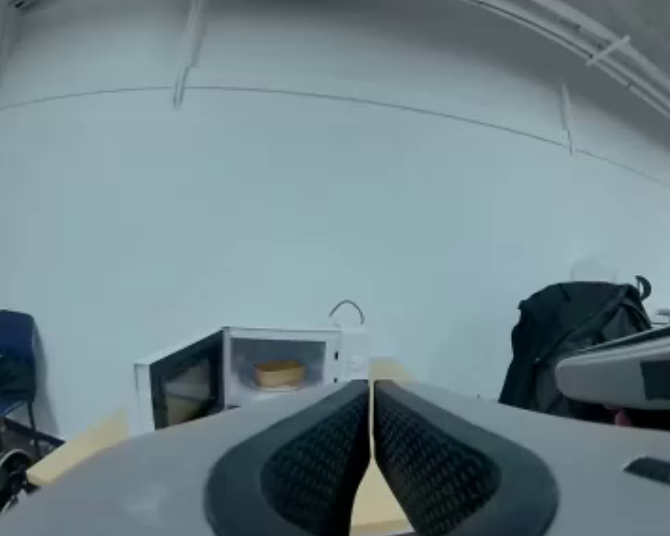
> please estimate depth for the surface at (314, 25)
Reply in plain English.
Somewhere near 4.5 ft.
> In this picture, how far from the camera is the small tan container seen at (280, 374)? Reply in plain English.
I'd estimate 2.8 ft.
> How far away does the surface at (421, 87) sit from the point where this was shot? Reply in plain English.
Maybe 4.7 ft.
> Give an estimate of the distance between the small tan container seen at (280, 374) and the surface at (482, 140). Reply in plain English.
About 5.3 ft, straight-line.
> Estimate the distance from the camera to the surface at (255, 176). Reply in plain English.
I'd say 4.3 ft.
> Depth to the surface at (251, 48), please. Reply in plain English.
Approximately 4.4 ft.
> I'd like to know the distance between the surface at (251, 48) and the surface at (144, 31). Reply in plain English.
About 2.4 ft apart.
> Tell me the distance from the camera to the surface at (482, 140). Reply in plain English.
Looks like 4.8 ft.
